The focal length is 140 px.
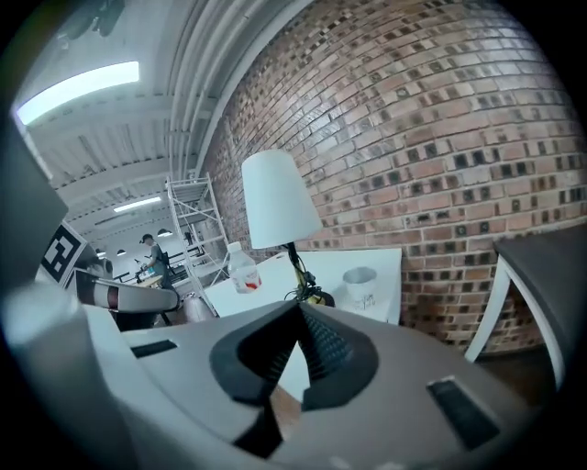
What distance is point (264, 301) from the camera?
0.443 meters

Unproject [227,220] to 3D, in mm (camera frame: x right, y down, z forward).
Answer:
(-926, -156, 1765)

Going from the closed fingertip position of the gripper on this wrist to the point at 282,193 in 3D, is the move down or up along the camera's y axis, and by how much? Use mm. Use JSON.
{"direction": "up", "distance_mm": 120}

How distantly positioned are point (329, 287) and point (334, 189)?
444 mm

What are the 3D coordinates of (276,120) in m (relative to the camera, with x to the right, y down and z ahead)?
(-0.116, -0.700, 0.724)

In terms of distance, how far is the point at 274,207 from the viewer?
228 millimetres

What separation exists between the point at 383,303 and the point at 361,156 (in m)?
0.536

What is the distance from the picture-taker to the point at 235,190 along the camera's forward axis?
1.345 metres

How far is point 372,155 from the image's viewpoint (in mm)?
466

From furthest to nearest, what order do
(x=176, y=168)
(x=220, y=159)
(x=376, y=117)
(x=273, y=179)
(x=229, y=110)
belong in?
(x=176, y=168)
(x=220, y=159)
(x=229, y=110)
(x=376, y=117)
(x=273, y=179)

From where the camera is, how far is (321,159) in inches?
24.61

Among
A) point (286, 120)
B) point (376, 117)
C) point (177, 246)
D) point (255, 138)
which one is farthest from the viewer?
point (177, 246)

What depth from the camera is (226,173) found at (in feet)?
4.604

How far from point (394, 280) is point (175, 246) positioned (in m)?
5.677

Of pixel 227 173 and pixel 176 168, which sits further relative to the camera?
pixel 176 168

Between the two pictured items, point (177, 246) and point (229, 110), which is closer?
point (229, 110)

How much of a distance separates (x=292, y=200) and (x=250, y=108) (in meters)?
1.150

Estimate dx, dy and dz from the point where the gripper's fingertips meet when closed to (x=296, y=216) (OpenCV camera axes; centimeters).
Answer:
(1.0, -8.0, 12.6)

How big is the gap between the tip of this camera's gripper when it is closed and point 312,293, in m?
0.223

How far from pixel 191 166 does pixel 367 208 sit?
11.212 ft

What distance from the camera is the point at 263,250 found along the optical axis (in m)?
1.268

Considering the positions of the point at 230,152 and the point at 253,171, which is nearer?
the point at 253,171

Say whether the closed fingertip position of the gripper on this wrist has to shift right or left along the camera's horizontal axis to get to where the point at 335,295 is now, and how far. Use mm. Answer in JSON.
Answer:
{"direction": "right", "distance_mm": 123}

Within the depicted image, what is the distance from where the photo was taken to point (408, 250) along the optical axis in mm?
470

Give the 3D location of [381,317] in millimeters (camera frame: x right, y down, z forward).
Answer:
(181, 179, 235)

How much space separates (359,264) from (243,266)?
41.8 cm

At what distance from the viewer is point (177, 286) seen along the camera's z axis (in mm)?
3437
